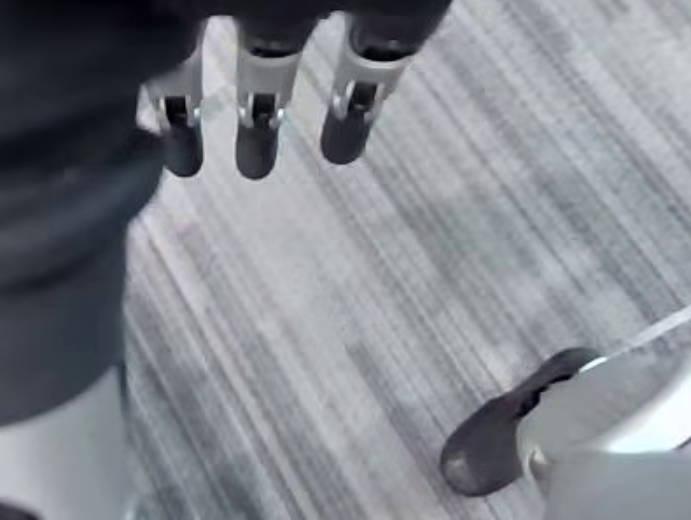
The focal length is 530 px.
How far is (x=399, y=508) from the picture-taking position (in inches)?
22.37

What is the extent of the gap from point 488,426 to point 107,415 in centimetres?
53.5

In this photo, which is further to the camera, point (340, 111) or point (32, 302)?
point (340, 111)

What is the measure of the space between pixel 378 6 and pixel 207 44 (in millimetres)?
620

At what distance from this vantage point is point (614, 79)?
0.575m

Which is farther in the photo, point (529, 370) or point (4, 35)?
point (529, 370)

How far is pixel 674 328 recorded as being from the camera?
0.557m

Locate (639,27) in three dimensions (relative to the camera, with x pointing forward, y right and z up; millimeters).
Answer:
(576, 286, 232)

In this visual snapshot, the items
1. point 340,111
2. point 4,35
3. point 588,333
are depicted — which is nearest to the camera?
point 4,35

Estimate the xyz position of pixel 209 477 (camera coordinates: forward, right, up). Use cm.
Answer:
(59.0, -15.4, -24.5)

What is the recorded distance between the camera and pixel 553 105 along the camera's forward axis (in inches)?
22.75

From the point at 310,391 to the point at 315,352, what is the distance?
42 mm

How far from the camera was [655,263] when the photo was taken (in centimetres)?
56.2

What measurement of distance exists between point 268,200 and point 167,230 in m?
0.132

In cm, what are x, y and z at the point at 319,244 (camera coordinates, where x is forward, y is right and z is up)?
(59.2, -3.1, 1.7)

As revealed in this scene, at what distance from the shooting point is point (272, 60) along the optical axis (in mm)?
131

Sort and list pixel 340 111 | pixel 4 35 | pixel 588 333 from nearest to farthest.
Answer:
1. pixel 4 35
2. pixel 340 111
3. pixel 588 333

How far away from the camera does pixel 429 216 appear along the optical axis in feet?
1.909

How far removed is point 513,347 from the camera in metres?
0.567

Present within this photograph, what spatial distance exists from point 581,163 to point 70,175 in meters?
0.589

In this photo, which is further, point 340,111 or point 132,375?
point 132,375

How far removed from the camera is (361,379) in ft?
1.901

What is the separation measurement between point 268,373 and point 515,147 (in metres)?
0.352
